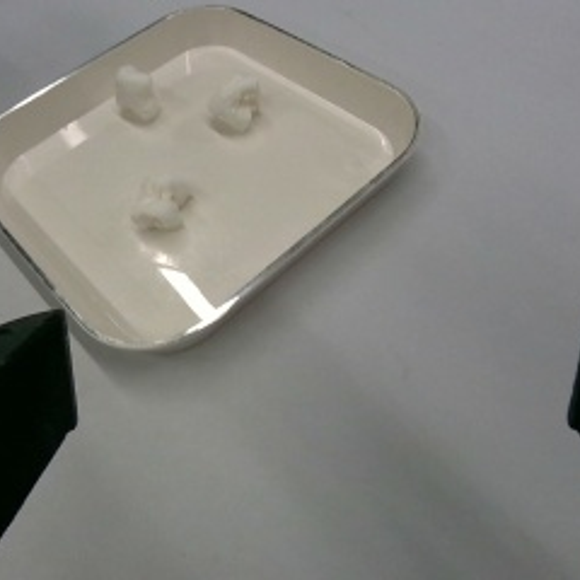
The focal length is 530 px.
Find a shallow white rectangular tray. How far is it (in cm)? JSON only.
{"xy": [56, 163], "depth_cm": 23.3}
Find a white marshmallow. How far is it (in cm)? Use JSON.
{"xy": [136, 95], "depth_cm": 22.8}
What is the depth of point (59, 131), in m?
0.24
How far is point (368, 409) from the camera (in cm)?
15.9
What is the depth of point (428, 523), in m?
0.14
